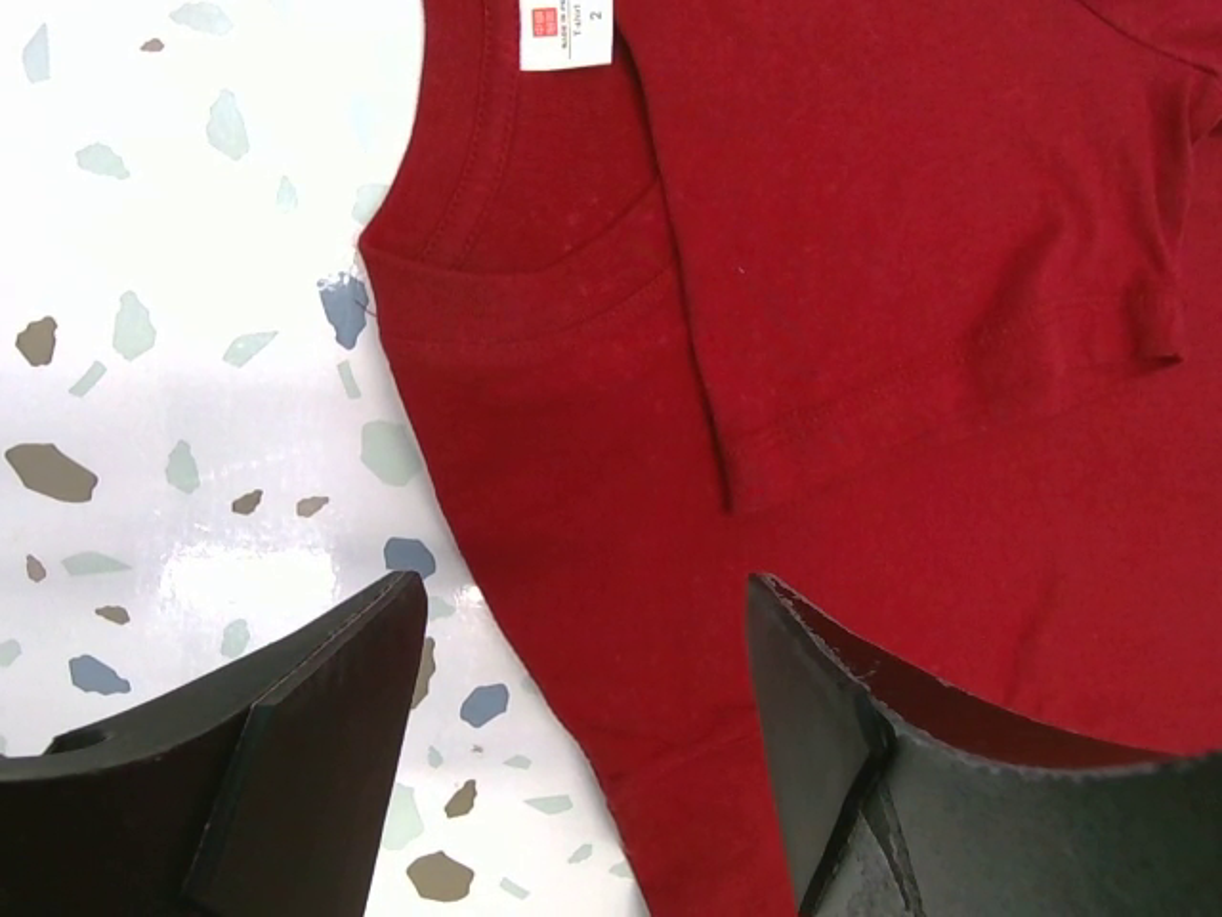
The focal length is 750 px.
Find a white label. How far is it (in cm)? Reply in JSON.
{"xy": [566, 33], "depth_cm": 20.3}
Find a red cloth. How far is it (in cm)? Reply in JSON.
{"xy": [587, 377], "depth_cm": 21.9}
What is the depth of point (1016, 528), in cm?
26.7
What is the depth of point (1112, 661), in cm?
28.9
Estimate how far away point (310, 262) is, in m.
0.198
